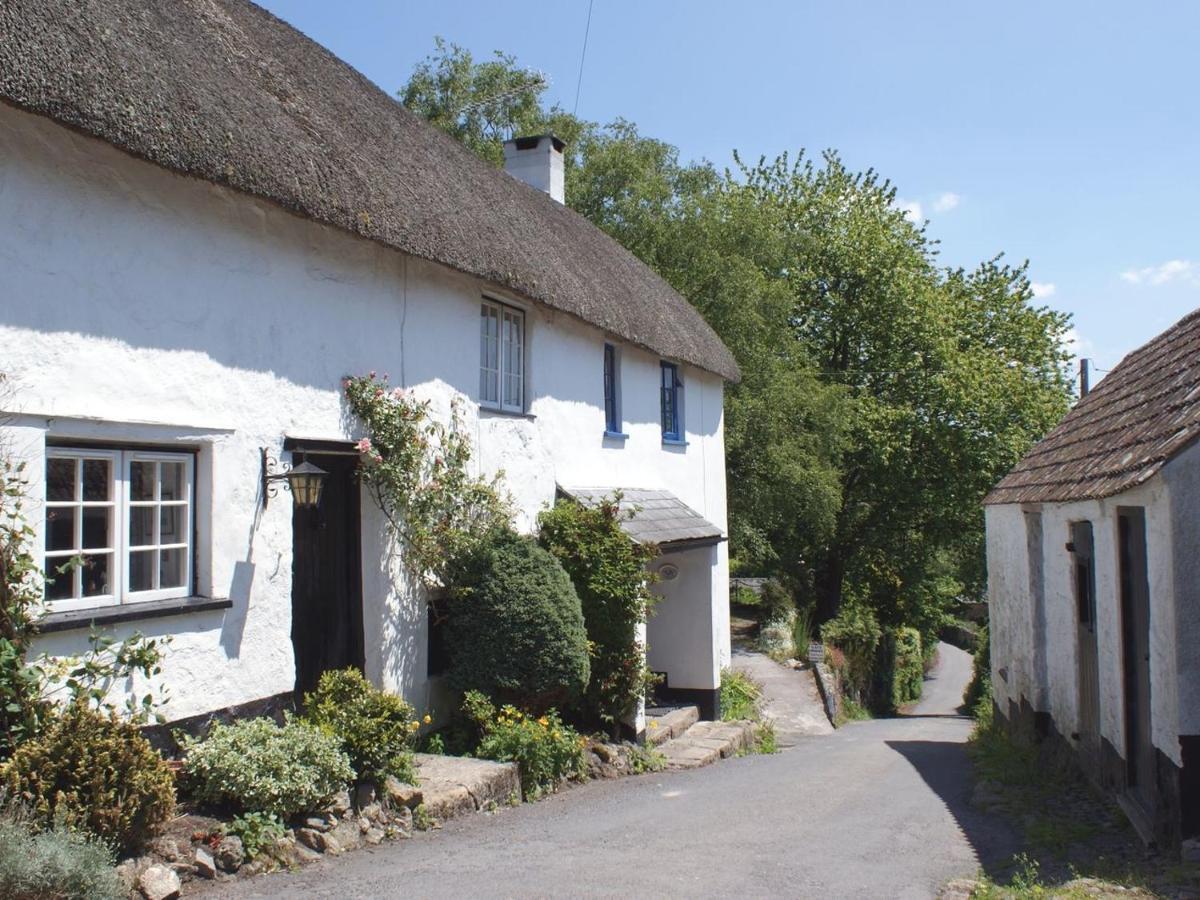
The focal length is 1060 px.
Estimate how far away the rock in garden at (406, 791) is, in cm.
781.6
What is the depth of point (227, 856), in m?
6.266
